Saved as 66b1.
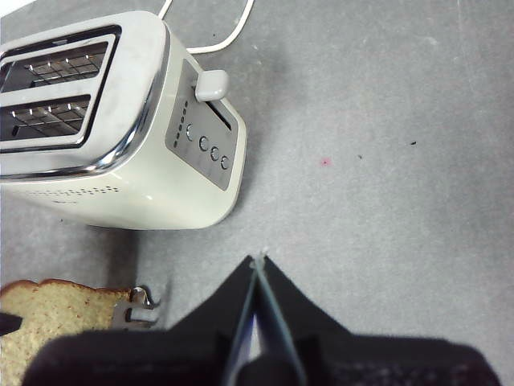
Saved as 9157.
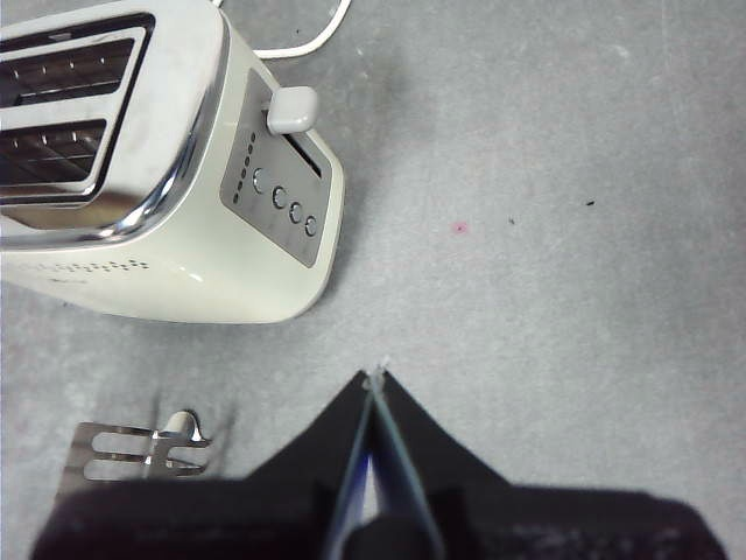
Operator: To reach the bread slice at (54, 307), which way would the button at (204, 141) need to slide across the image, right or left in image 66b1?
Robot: left
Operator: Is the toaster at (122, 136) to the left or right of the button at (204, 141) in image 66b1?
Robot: left
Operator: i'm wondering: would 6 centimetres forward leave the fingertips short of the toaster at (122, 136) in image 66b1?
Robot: yep
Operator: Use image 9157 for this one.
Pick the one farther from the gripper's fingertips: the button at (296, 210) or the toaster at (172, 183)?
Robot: button
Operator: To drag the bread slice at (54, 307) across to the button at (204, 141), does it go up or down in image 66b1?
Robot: up
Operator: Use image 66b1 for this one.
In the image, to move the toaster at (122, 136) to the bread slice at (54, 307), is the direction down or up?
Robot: down
